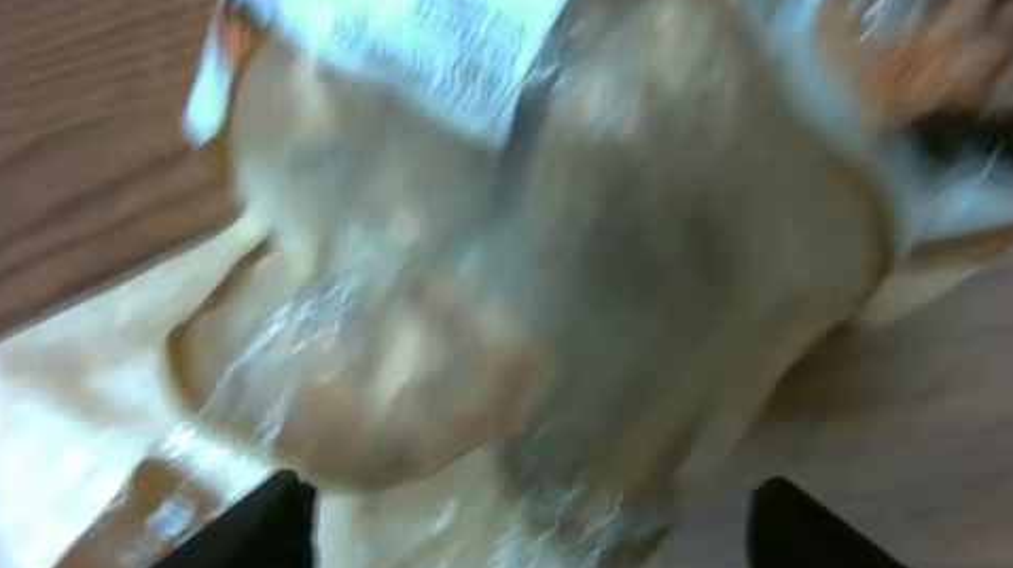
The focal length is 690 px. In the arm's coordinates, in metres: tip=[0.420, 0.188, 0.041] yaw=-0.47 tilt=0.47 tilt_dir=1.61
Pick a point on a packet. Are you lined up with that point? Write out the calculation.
Packet: at (619, 123)
Where the gripper would land: (601, 428)
Gap right in the image ≈ 0.003 m
Gap up in the image ≈ 0.060 m
Image right, in the arm's axes = (cos(yaw), sin(yaw)) = (cos(-0.47), sin(-0.47)) = (0.892, -0.453)
Image up, in the arm's axes = (-sin(yaw), cos(yaw)) = (0.453, 0.892)
Move = gap right * image right + gap up * image up = 0.003 * (0.892, -0.453) + 0.060 * (0.453, 0.892) = (0.030, 0.052) m
New position = tip + move = (0.420, 0.188) + (0.030, 0.052) = (0.450, 0.240) m
Length of the move = sqrt(0.030^2 + 0.052^2) = 0.060 m
Lined up (within 0.02 m)? 0.060 >= 0.02, so no
